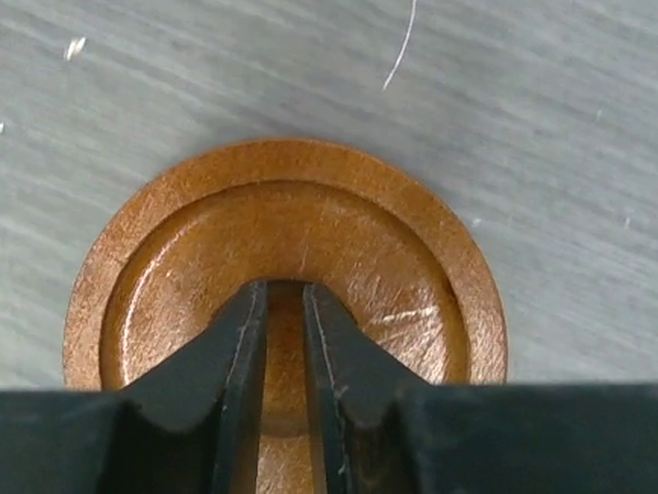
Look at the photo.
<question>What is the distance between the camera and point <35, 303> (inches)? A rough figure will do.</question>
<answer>6in</answer>
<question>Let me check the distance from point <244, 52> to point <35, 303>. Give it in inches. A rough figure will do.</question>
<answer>3in</answer>
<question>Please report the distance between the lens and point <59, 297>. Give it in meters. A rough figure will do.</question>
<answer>0.15m</answer>
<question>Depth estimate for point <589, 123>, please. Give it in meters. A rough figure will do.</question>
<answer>0.15m</answer>
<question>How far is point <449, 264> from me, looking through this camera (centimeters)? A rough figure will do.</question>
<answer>14cm</answer>
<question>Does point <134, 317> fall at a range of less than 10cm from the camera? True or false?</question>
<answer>False</answer>
